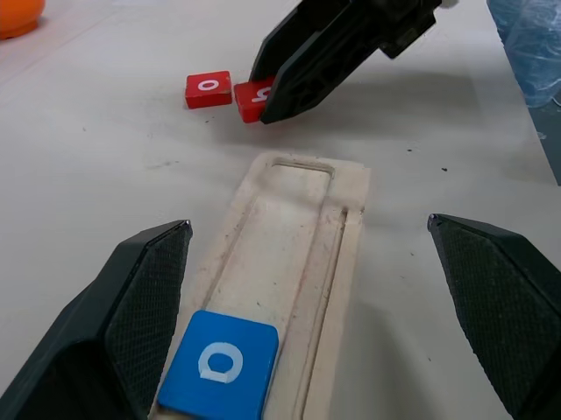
The camera is separated from the surface at (x=263, y=329) by 0.112 metres.
Relative to the camera, the surface at (x=397, y=339) sits at a depth of 0.116 metres.
In terms of distance to the camera, between the surface at (x=76, y=132) and the surface at (x=387, y=24) the larger belongs to the surface at (x=76, y=132).
The camera sees the surface at (x=287, y=89) at a depth of 0.171 metres.
Of the surface at (x=196, y=73) and the surface at (x=280, y=290), the camera is farther from the surface at (x=196, y=73).
The surface at (x=280, y=290) and the surface at (x=397, y=339) are 0.044 metres apart.
